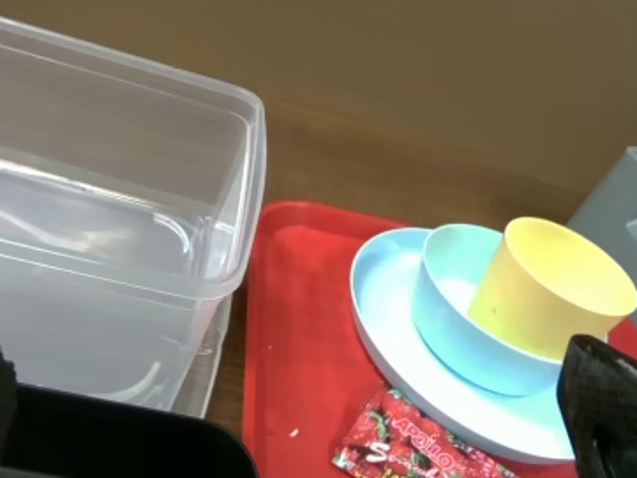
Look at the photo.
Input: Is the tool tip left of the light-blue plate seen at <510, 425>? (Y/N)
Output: Y.
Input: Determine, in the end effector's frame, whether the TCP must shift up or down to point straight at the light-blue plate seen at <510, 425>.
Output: down
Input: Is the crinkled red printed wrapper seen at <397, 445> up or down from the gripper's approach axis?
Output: down
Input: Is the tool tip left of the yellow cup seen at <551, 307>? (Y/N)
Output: Y.
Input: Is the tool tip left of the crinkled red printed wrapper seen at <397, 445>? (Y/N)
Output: Y.
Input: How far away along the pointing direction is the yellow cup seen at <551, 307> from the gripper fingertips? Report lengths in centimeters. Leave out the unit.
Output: 16.0
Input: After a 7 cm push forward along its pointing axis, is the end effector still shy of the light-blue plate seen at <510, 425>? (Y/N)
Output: Y.
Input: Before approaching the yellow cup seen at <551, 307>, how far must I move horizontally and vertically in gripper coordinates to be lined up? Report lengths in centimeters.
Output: 13.7 to the right and 12.4 down
